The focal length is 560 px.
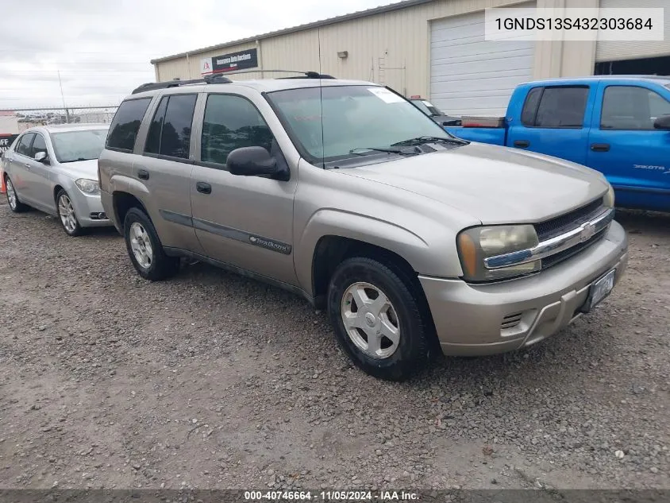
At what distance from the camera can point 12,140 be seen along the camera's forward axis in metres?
15.9

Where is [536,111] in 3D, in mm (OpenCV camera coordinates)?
(2496, -1733, 6889)

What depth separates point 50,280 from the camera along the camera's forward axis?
5.83 m

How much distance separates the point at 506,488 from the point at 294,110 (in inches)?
107

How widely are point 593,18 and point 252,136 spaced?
1120cm

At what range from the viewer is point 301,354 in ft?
12.6

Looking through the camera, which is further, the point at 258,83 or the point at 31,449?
the point at 258,83

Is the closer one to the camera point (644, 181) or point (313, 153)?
point (313, 153)

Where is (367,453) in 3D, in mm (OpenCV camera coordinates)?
(165, 1010, 2783)

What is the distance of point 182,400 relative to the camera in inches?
132

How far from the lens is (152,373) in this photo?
371 centimetres

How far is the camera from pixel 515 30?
13.4m

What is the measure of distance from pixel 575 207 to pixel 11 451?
336 cm

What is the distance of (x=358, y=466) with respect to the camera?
8.84ft

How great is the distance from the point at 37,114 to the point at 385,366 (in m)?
22.2

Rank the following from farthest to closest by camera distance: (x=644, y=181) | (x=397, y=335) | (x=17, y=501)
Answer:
(x=644, y=181) > (x=397, y=335) > (x=17, y=501)

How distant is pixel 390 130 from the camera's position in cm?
407

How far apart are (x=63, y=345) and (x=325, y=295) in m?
2.08

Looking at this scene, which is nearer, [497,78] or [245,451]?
[245,451]

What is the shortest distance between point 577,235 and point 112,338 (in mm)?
3383

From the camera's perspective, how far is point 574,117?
21.5ft

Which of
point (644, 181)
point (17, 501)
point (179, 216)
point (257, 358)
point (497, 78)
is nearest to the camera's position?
point (17, 501)

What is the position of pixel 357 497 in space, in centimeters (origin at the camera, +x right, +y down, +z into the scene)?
(10, 111, 250)
